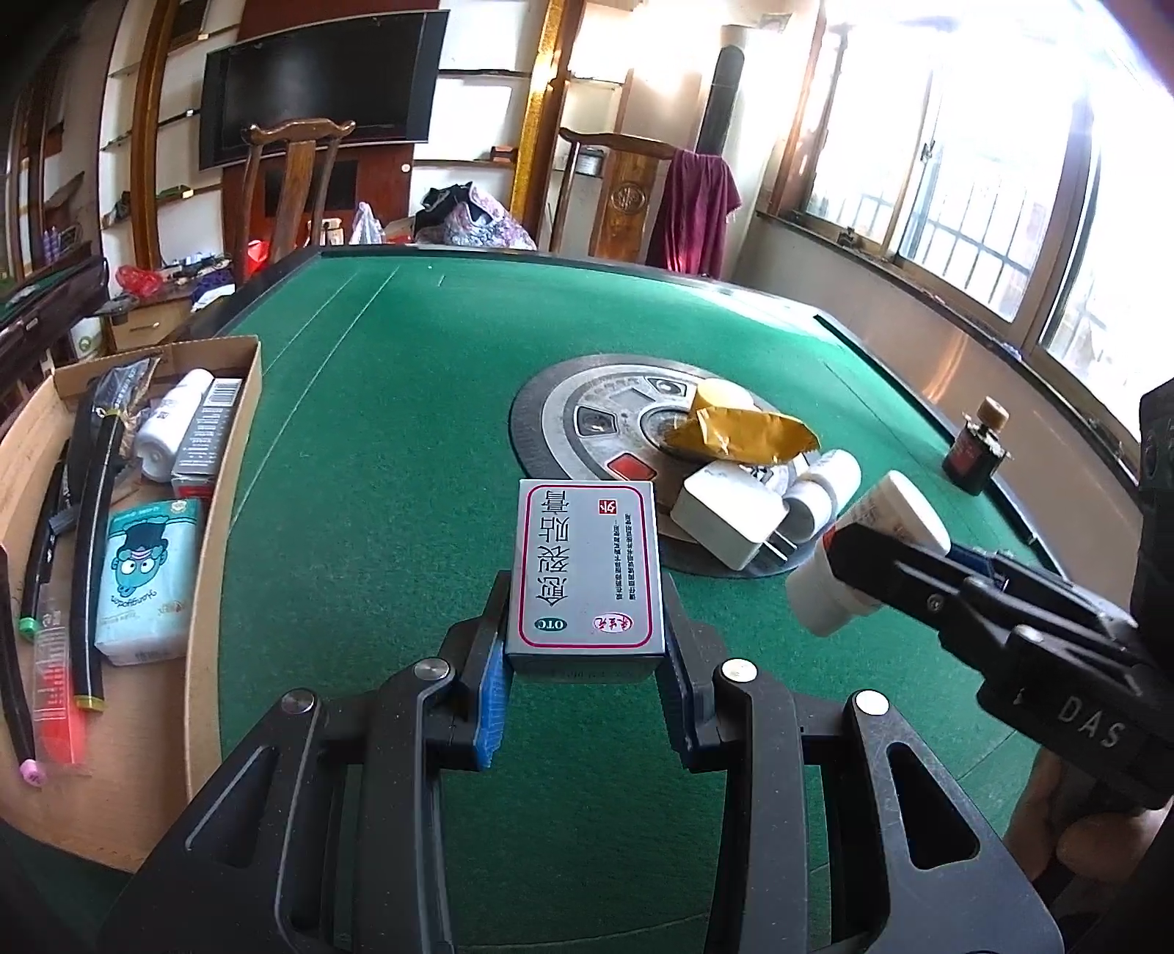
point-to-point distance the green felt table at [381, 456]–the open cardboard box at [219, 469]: 9.3 cm
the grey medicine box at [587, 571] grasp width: 3.2 cm
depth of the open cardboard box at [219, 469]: 16.1 cm
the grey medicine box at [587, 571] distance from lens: 9.8 cm
